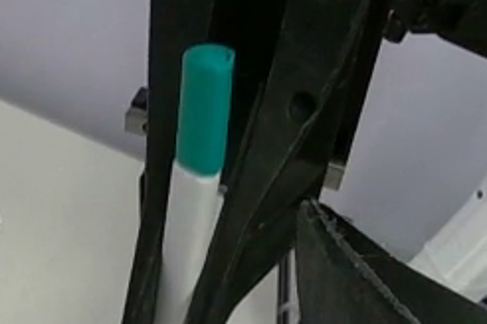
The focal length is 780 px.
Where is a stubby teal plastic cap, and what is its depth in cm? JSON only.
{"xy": [208, 62], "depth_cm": 17.7}
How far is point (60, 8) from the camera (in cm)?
86.4
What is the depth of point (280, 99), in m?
0.21
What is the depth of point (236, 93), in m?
0.24
